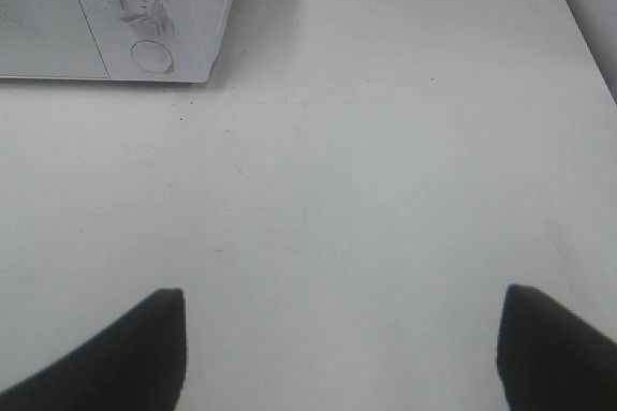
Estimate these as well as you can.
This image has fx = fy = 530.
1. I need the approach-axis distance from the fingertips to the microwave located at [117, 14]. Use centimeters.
36.4
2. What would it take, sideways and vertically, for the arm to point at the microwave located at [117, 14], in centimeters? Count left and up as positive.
17.6, 4.6
